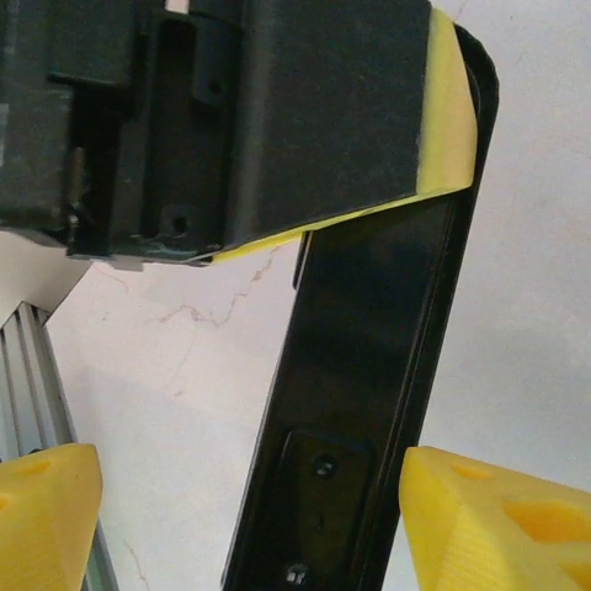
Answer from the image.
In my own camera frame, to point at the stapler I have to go up.
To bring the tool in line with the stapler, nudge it right.
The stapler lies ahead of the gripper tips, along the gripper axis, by 0.019m.
